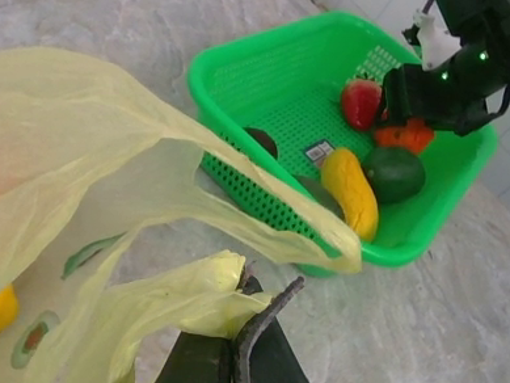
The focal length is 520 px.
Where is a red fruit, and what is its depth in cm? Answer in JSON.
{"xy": [362, 93], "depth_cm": 66.3}
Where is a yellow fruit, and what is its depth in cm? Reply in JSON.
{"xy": [342, 175], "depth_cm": 53.5}
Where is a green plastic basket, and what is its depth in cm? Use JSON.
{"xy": [274, 80], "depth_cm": 62.7}
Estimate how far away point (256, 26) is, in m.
0.78
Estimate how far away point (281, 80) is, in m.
0.64
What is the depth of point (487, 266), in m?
0.60
